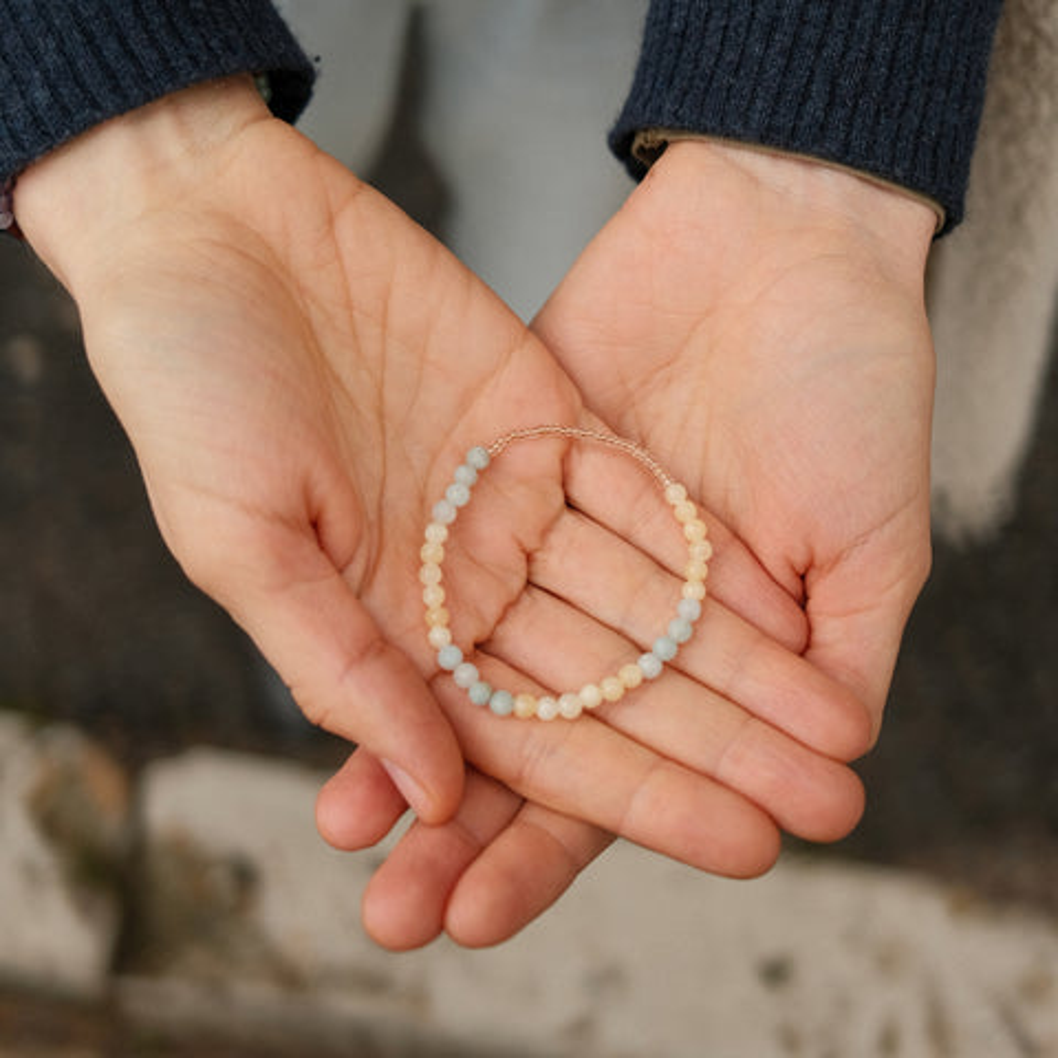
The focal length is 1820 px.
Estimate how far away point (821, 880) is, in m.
0.536
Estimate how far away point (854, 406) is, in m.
0.392
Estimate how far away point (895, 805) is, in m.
0.550
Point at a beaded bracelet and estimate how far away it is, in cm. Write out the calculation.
Pixel: (589, 691)
Edge pixels: (426, 607), (708, 567)
Size in pixels = √((708 − 426)² + (607 − 567)²) = 285 px
True size ≈ 6.0 cm
Distance from the camera = focal length × true size ÷ size in pixels = 1820 × 6.0 ÷ 285 = 38.3 cm
